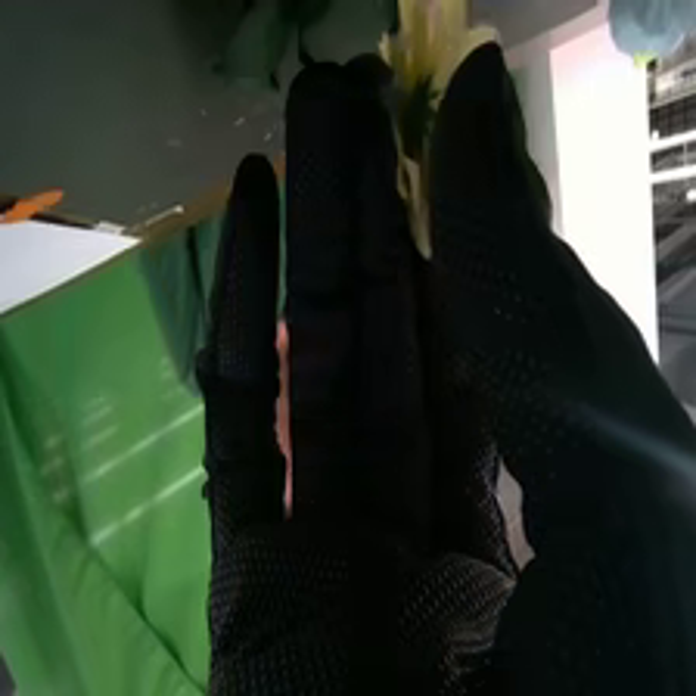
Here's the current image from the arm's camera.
Operator: Estimate the real-world distance between the spot at pixel (169, 458) and the spot at pixel (63, 582). (in centimeters)
Robot: 37.3 cm
Operator: Are the camera and the spot at pixel (107, 464) separated by more than 60 cm?
Robot: Yes
Operator: Can you measure the spot at pixel (76, 334) to the spot at pixel (7, 358)? (in centimeters)
Robot: 17.1 cm
Operator: In this picture, how far from the camera is the spot at pixel (160, 424)? (in centimeters)
Robot: 121.9 cm
Operator: Depth reading at the spot at pixel (169, 458)? (in centimeters)
Robot: 123.5 cm
Operator: Measure the spot at pixel (51, 635) to the spot at pixel (160, 424), straight line. (in centimeters)
Robot: 48.8 cm
